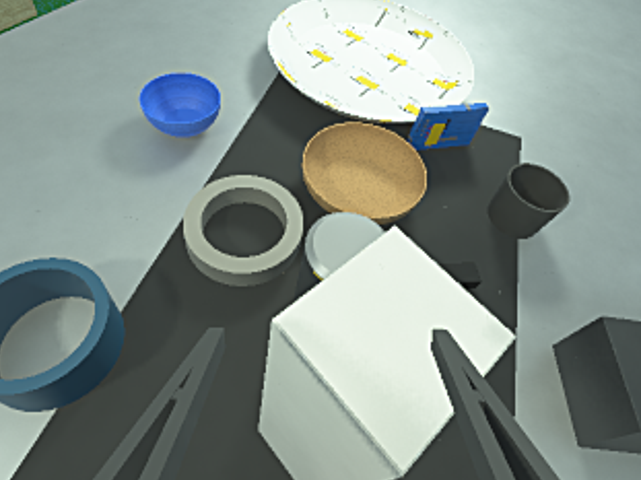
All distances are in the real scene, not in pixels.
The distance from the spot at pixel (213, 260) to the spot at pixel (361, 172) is 190 millimetres.
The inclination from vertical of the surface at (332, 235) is 90 deg.
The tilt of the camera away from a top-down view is 33 deg.
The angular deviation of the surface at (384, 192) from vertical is 89 deg.
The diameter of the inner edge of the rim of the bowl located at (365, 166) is 123 millimetres.
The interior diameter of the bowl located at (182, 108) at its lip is 79 millimetres.
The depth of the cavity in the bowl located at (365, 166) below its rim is 31 millimetres.
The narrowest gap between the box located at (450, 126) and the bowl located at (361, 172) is 27 millimetres.
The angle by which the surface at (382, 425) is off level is 1 deg.
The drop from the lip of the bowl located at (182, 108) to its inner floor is 35 millimetres.
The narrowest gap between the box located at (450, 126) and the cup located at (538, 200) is 77 millimetres.
